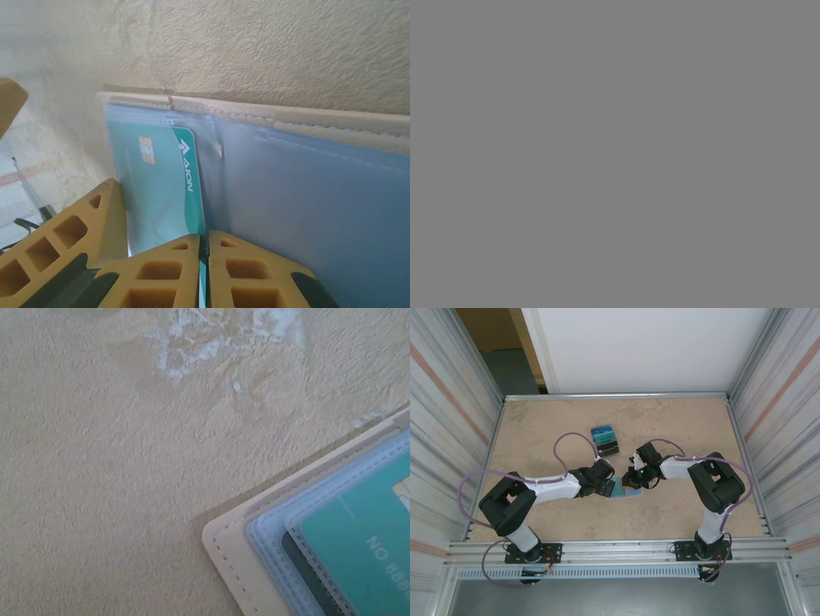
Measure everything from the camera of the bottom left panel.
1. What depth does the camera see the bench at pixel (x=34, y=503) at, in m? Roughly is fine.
approx. 0.12 m
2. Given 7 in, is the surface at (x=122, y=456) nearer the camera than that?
yes
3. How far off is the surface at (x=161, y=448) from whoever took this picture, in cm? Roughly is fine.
approx. 12 cm
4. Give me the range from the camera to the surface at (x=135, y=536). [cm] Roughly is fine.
approx. 11 cm
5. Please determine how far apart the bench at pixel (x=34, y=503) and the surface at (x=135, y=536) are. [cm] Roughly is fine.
approx. 3 cm
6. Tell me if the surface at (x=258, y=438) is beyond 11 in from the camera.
no
